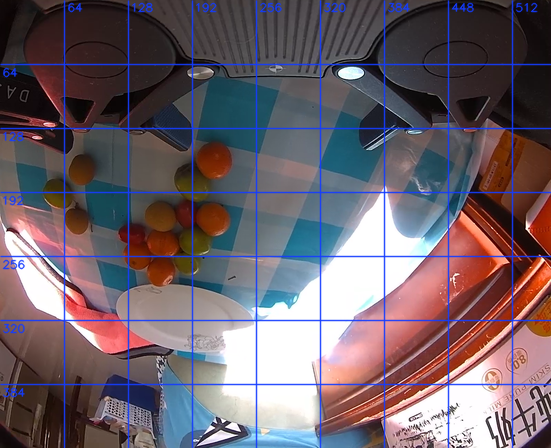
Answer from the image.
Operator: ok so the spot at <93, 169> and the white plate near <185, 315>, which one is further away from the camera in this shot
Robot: white plate near <185, 315>
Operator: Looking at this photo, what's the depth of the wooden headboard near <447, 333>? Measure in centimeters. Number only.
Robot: 22.5
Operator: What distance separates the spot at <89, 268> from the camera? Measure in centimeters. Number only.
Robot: 27.1
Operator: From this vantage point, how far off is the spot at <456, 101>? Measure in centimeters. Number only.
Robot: 6.3
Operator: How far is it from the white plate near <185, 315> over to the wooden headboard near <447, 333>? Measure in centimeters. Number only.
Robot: 35.0
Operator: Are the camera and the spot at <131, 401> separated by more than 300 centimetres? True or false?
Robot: False
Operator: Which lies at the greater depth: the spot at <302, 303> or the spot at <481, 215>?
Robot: spot at <302, 303>
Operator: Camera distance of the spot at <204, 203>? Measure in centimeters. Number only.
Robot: 23.8
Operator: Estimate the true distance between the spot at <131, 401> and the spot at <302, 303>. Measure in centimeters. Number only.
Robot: 172.1
